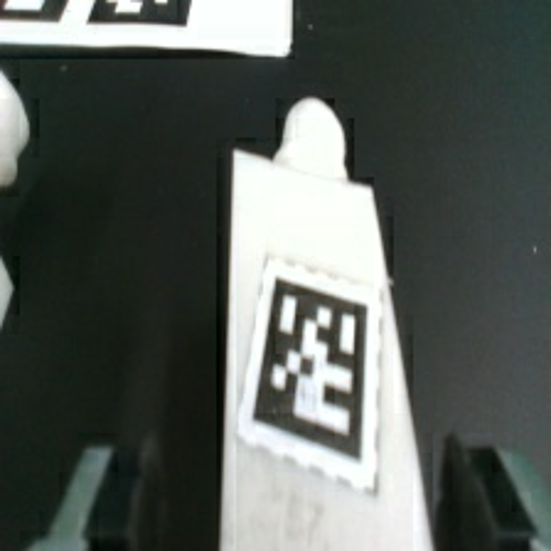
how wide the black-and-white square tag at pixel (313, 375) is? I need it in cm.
Just about 2.4 cm.
